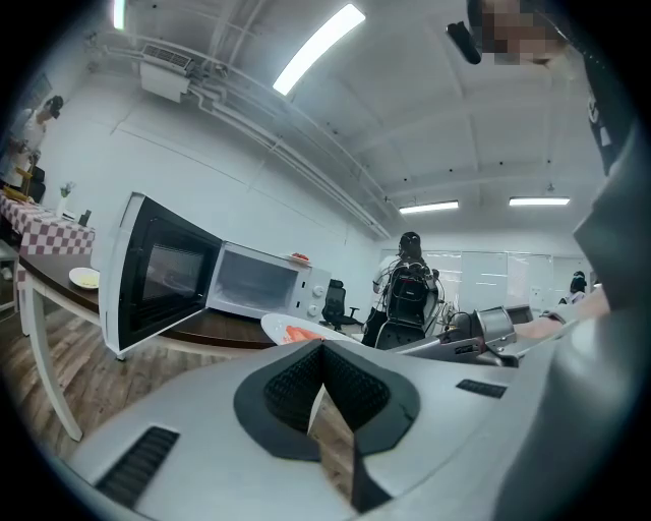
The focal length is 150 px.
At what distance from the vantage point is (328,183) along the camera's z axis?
2.662 m

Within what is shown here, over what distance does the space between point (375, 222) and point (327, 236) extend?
51.92 inches

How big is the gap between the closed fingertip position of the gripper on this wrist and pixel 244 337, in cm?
38.2

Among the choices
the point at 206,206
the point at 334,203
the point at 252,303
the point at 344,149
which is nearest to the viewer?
the point at 252,303

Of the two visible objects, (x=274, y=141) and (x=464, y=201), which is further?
(x=464, y=201)

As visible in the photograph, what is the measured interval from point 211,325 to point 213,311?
0.105 meters

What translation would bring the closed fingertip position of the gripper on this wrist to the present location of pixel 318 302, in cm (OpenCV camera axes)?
(-3.5, 10.5, 45.2)

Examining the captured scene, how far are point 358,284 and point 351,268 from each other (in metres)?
0.555

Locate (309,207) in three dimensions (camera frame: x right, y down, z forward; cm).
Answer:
(-32.6, -105.8, 293.9)

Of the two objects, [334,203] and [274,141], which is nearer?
[274,141]

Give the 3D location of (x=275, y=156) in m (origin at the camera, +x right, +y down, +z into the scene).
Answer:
(-0.907, -1.856, 2.353)

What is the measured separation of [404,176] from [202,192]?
12.780 ft

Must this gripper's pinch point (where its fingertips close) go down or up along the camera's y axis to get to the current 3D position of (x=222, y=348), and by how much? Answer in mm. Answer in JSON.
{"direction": "down", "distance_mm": 174}

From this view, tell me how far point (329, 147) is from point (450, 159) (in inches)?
93.94

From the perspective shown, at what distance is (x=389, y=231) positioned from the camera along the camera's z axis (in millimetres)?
4311

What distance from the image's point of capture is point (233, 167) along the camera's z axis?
194.9 cm

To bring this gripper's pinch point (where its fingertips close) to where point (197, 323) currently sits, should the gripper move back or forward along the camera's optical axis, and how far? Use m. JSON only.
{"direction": "forward", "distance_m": 0.218}

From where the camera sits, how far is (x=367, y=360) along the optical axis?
0.072 m

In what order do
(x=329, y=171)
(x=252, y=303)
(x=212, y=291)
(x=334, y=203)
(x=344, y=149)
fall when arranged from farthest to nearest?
(x=334, y=203), (x=329, y=171), (x=344, y=149), (x=252, y=303), (x=212, y=291)

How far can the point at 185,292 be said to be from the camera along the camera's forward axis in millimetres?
311

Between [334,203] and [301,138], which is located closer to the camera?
[301,138]

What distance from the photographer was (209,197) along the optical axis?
70.52 inches

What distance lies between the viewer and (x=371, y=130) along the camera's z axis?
2.222m

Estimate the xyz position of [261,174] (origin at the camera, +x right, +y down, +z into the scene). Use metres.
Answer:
(-1.071, -1.435, 2.260)

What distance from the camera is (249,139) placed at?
2.019 meters

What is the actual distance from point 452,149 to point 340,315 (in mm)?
3814

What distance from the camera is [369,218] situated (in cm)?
347.1
